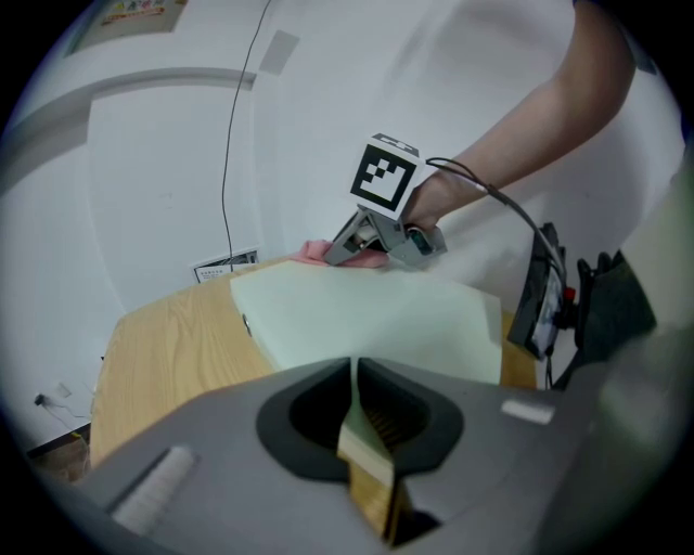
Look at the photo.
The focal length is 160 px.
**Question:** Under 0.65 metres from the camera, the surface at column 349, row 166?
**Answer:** Yes

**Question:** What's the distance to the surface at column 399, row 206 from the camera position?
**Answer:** 0.152 metres

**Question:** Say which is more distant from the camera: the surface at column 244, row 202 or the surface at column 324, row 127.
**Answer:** The surface at column 244, row 202

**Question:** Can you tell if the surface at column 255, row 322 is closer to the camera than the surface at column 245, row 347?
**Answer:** Yes

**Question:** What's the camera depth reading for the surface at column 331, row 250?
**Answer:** 0.243 metres

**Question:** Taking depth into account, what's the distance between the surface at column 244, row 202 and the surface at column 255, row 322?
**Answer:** 0.668 metres

